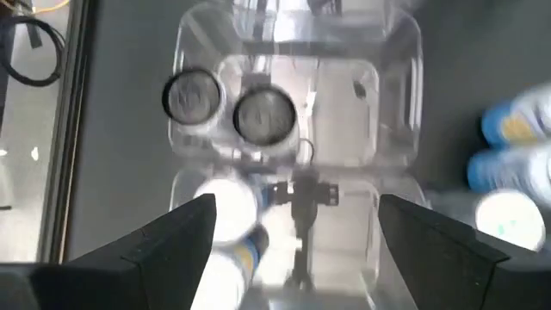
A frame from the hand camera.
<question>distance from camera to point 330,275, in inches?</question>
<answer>14.6 inches</answer>
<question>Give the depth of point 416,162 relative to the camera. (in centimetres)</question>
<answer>36.8 centimetres</answer>
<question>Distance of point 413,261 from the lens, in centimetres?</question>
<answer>8.5 centimetres</answer>
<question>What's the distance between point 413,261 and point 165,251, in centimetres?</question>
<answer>7.2 centimetres</answer>
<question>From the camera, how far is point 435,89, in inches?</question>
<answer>14.8 inches</answer>
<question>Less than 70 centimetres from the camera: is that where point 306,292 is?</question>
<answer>yes</answer>
